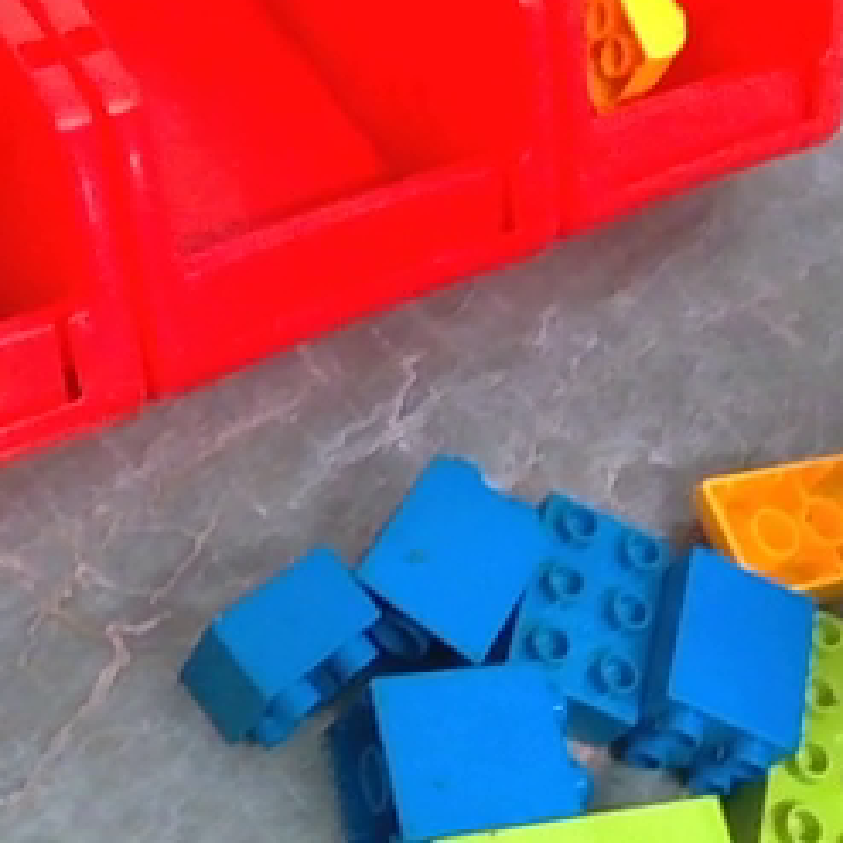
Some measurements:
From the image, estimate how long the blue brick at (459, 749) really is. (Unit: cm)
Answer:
about 4.8 cm
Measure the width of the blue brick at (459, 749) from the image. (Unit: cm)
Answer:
about 3.1 cm
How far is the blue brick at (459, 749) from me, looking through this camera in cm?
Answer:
about 26.3 cm
